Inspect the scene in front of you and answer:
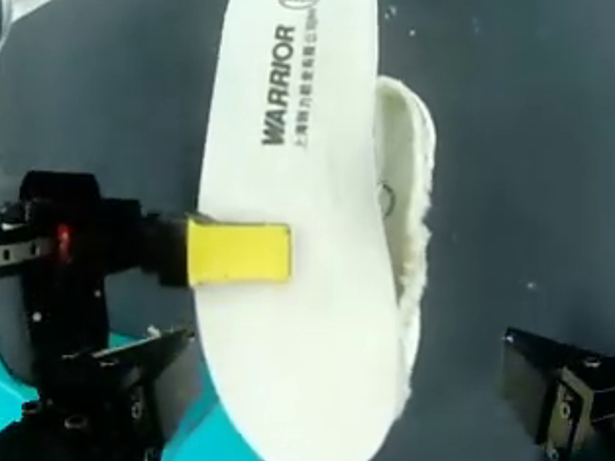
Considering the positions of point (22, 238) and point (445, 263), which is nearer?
point (22, 238)

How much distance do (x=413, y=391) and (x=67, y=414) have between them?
1.059 ft

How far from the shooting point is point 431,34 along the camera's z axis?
0.277m

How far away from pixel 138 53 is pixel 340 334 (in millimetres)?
344

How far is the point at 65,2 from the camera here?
389mm

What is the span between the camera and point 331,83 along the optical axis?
0.152 metres

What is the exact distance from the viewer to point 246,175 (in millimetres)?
162

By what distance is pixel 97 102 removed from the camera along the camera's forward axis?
0.388 meters

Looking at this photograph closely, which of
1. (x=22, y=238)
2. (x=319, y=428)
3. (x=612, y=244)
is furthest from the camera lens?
(x=612, y=244)

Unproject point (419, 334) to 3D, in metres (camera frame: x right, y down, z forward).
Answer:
(0.090, 0.086, 0.324)

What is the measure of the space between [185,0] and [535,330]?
425 mm

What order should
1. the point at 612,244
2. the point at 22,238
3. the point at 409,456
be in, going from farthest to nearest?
the point at 409,456, the point at 612,244, the point at 22,238

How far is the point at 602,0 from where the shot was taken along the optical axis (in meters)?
0.226

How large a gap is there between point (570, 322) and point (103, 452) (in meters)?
0.336

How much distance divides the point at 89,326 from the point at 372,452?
0.484ft

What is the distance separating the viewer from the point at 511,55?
26.1cm

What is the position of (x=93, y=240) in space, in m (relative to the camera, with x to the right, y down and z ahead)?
(-0.095, 0.006, 0.167)

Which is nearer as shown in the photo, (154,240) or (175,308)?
(154,240)

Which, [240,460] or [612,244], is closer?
[612,244]

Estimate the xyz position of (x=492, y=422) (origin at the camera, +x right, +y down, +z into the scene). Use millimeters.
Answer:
(160, 177, 318)

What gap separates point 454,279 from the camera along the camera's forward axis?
0.307 m

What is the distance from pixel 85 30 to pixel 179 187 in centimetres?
22.8

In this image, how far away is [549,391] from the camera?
72 mm
